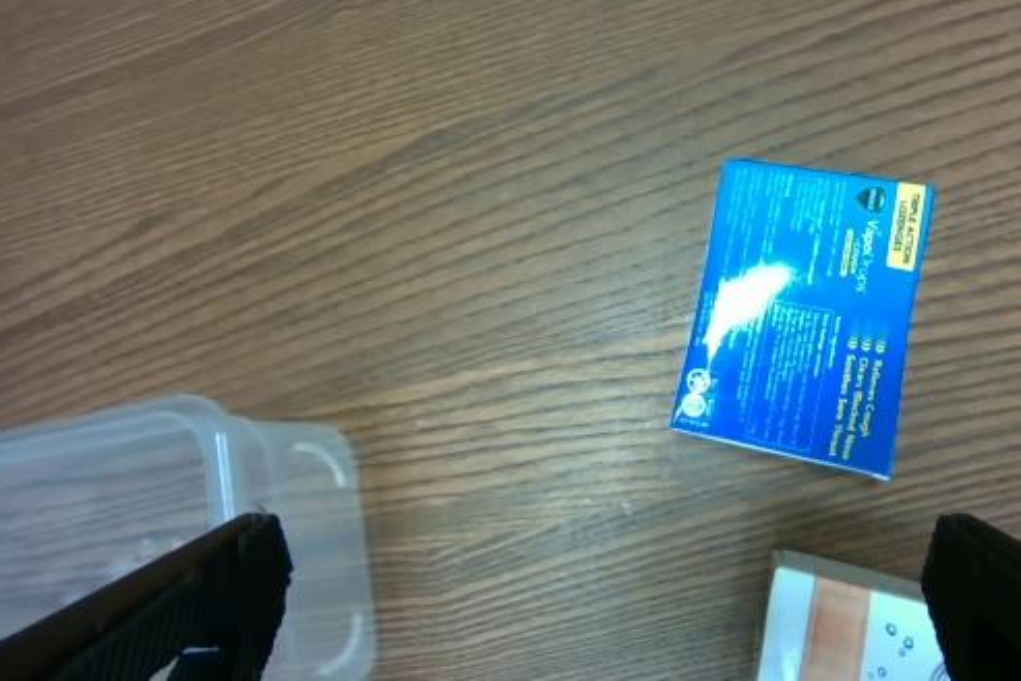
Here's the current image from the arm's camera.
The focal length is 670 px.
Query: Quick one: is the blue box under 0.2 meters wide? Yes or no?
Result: Yes.
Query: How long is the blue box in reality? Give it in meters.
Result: 0.112 meters.
